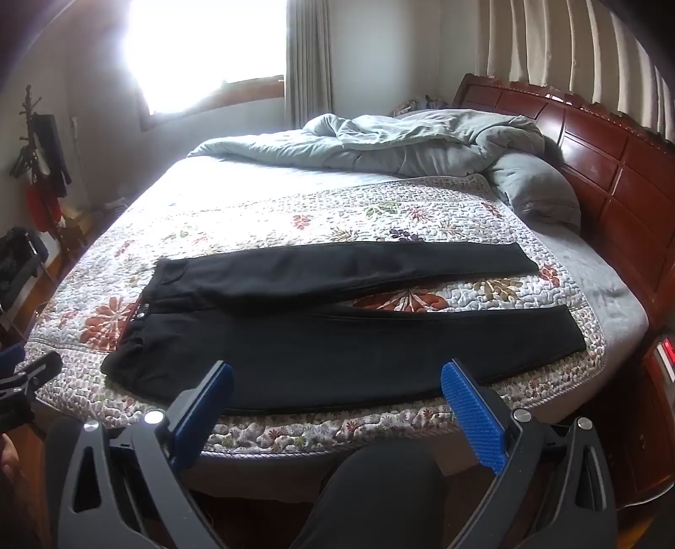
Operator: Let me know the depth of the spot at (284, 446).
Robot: That's 280 mm.
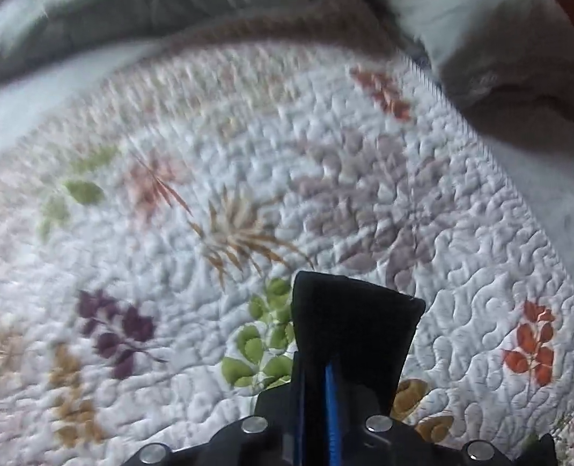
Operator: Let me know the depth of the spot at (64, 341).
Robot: That's 239 mm.
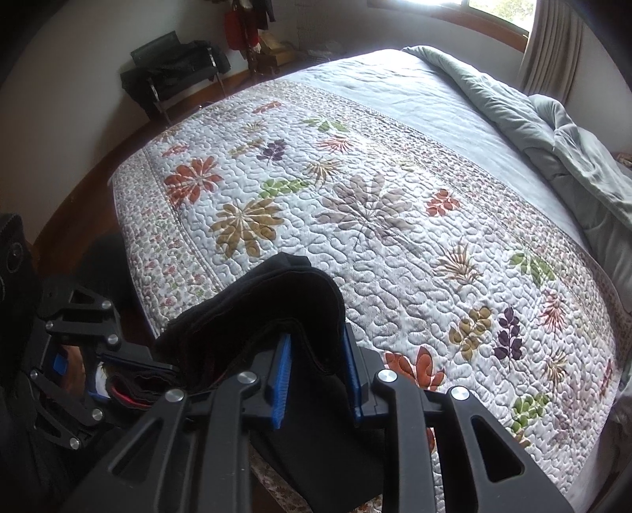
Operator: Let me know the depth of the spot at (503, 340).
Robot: That's 284 mm.
